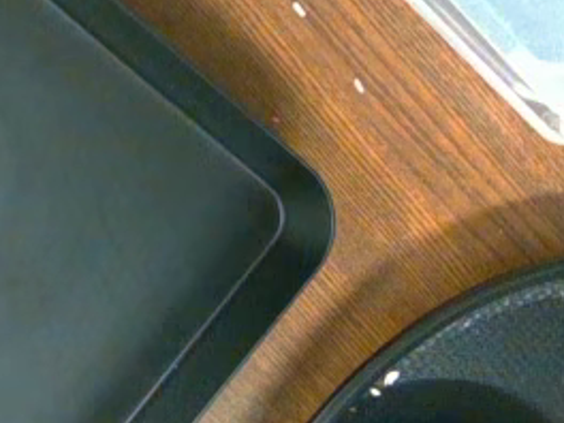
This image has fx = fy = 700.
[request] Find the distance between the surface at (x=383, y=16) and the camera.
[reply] Roughly 28.9 cm.
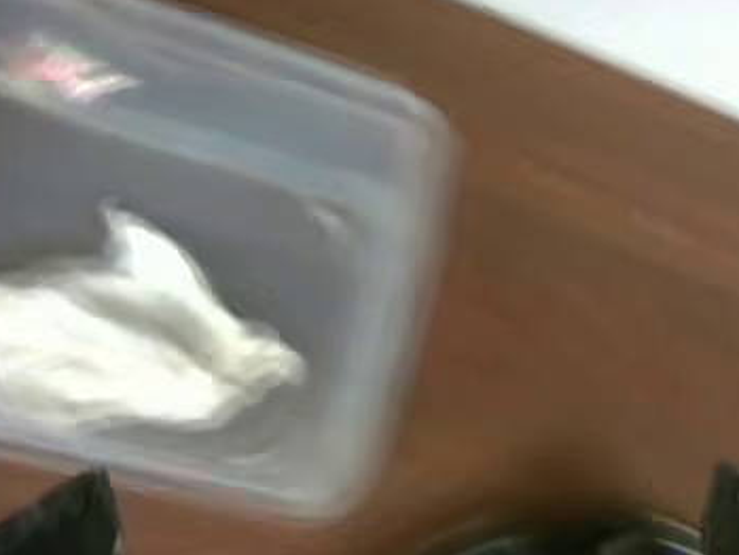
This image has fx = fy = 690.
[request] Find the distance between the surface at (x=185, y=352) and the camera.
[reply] Roughly 32.9 cm.
